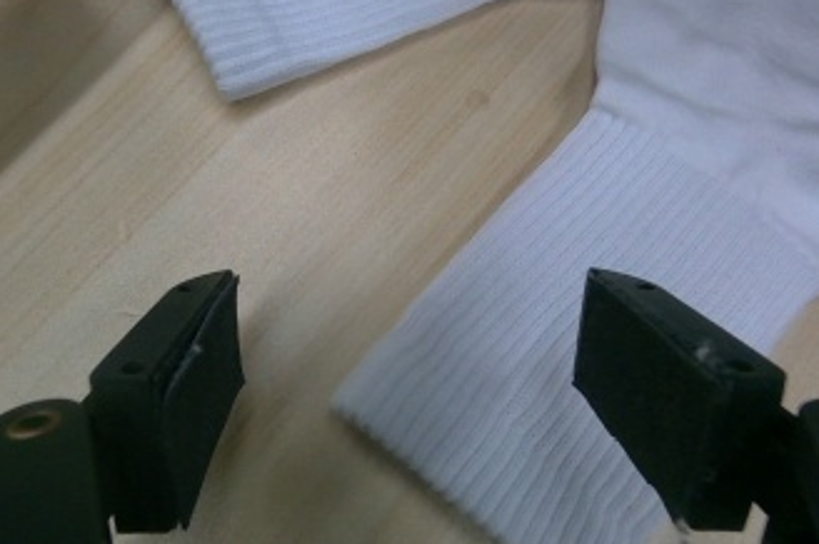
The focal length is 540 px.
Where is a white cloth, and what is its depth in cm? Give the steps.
Position in the image: (707, 190)
Edges: (540, 168), (783, 330)
Apparent size = sqrt((783 - 540)^2 + (330 - 168)^2) = 292 px
True size: about 7.6 cm
Distance = focal length * true size / apparent size = 540 * 7.6 / 292 = 14.1 cm
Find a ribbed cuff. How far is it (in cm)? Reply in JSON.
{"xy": [458, 393], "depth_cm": 12.4}
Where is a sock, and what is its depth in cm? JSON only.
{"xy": [280, 23], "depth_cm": 13.8}
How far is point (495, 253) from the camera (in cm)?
13.3
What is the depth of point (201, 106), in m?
0.131
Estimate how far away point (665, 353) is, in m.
0.074
